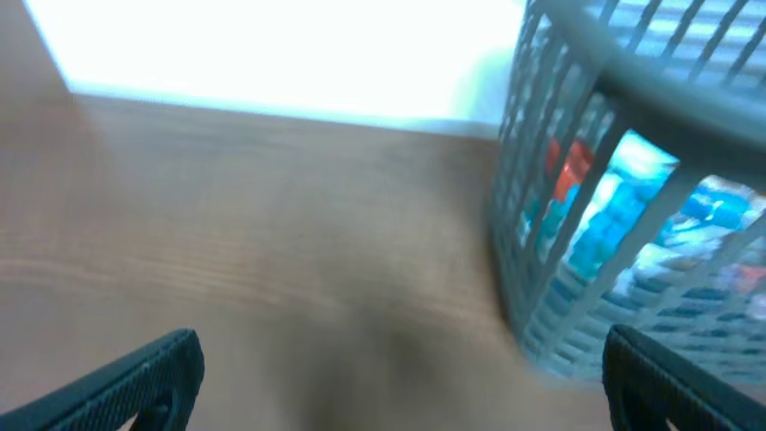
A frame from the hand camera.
side-to-side offset of the basket at (628, 202) from fingertips
A rough figure will do. -> right 5 inches
Estimate the distance between the camera and the basket at (628, 202). A rough figure will do. -> around 7 inches
